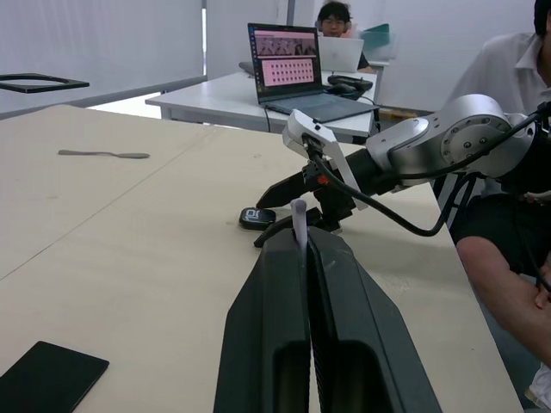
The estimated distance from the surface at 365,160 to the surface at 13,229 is 358 mm.
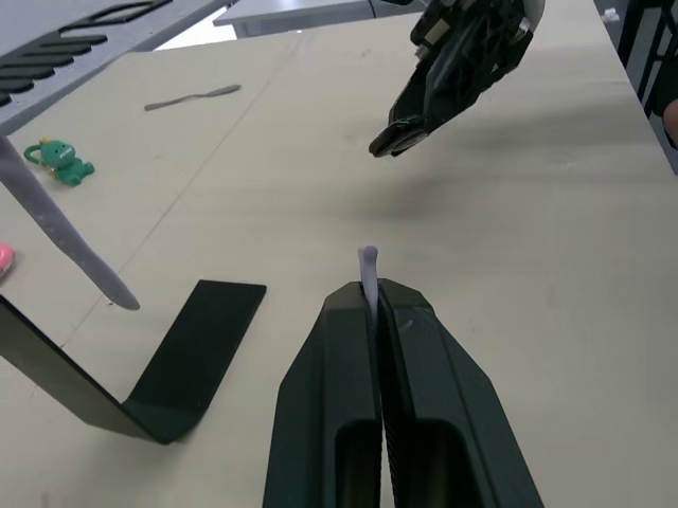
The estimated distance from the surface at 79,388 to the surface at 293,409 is 155 mm.
